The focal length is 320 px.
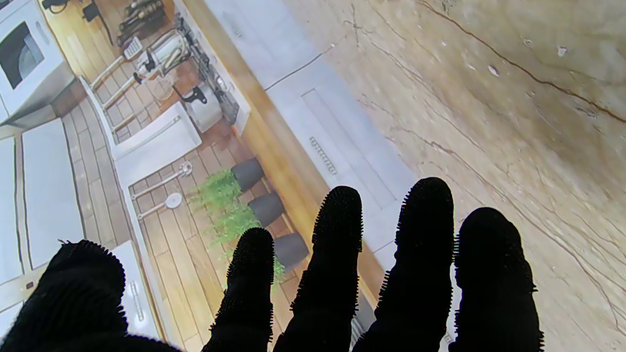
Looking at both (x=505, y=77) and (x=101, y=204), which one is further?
(x=101, y=204)

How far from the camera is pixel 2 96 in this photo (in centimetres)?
75.3

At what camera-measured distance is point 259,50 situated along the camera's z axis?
62.7 cm

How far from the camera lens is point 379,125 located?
48.5 centimetres

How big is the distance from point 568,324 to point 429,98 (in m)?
0.227

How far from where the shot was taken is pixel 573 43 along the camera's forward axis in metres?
0.128

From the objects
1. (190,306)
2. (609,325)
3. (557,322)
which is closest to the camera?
(609,325)

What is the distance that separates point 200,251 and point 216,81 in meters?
0.327

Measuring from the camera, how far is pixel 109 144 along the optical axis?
64.5cm

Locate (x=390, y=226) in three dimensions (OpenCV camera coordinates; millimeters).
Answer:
(114, 75, 472)

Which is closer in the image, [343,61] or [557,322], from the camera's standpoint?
[557,322]

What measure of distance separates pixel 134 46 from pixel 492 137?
73.3 cm

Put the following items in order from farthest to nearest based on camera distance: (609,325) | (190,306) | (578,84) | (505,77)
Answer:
1. (190,306)
2. (609,325)
3. (505,77)
4. (578,84)

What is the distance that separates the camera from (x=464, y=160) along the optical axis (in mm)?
278

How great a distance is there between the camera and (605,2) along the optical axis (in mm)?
110

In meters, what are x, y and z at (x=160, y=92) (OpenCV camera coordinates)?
(-0.310, -0.168, 0.651)

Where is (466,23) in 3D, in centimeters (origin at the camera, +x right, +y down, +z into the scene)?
(8.3, -8.2, 17.9)

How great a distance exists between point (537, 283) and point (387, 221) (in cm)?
21.6

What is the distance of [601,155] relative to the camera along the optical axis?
14.4 cm

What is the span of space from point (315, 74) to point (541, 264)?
1.480 feet

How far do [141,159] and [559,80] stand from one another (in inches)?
25.35

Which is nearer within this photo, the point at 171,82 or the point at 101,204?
the point at 101,204

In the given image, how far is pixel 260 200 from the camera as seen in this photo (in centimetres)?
53.6
